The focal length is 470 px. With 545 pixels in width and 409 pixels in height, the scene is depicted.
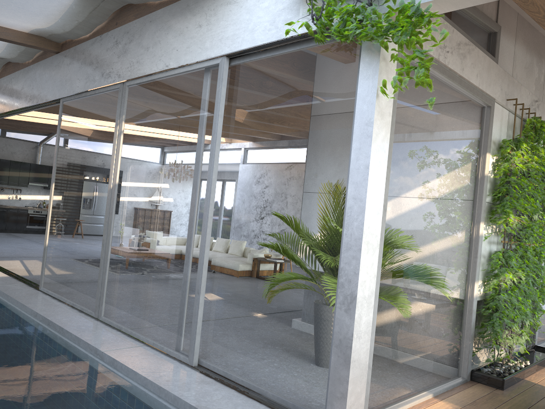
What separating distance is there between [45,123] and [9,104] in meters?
5.09

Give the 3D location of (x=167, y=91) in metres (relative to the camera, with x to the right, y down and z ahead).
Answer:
(-1.06, -1.14, 4.77)

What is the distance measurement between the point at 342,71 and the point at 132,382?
2.90 m

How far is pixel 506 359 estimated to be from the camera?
4.77 meters

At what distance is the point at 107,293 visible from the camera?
5.28 m

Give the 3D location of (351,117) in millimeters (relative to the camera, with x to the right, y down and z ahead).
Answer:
(541, -596, 3254)

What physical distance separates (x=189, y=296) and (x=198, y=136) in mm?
1449

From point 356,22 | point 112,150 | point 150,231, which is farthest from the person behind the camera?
point 112,150

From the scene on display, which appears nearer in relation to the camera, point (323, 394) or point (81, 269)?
point (323, 394)

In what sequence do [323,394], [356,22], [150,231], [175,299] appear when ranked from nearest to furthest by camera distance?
[356,22] < [323,394] < [175,299] < [150,231]

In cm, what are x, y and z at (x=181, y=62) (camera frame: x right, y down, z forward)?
(-89, -139, 461)

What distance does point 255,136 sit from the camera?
3.92 metres

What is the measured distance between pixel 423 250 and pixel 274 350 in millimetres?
1391

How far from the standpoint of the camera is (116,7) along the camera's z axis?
5.60m

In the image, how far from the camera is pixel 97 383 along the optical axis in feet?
12.1

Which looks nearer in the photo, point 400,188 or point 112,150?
point 400,188

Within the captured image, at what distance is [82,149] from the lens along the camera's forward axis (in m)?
6.08

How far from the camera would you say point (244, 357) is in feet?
12.4

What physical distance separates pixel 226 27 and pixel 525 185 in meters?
3.13

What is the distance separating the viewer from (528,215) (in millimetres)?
4986

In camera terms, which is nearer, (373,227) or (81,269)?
(373,227)

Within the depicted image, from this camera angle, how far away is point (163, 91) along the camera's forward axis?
4.82m

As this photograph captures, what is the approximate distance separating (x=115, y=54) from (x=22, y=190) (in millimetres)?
11974
